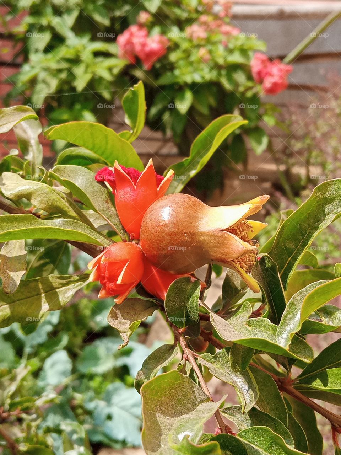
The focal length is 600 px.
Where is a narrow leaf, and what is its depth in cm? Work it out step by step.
Pixel: (97, 141)
Endpoints: (51, 127), (142, 165)
Apparent span = sqrt((142 - 51)^2 + (165 - 127)^2) = 99 px
Actual span: about 5.5 cm
Distance from the camera = focal length * actual span / apparent span = 600 * 5.5 / 99 = 33.3 cm
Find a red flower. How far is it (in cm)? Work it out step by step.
Pixel: (134, 192)
Endpoints: (131, 238), (136, 170)
Apparent span = sqrt((136 - 131)^2 + (238 - 170)^2) = 68 px
Actual span: about 3.4 cm
Distance from the camera = focal length * actual span / apparent span = 600 * 3.4 / 68 = 30.0 cm
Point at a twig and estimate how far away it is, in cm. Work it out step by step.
Pixel: (201, 378)
Endpoints: (172, 324), (227, 432)
Apparent span = sqrt((227 - 172)^2 + (432 - 324)^2) = 121 px
Actual span: about 5.4 cm
Distance from the camera = focal length * actual span / apparent span = 600 * 5.4 / 121 = 26.8 cm
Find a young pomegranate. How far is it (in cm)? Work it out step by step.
Pixel: (201, 235)
Endpoints: (140, 231), (258, 245)
Apparent span = sqrt((258 - 140)^2 + (245 - 231)^2) = 119 px
Actual span: about 5.4 cm
Distance from the camera = focal length * actual span / apparent span = 600 * 5.4 / 119 = 27.2 cm
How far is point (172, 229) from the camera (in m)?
0.272
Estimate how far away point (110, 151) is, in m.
0.343
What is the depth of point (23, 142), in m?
0.376
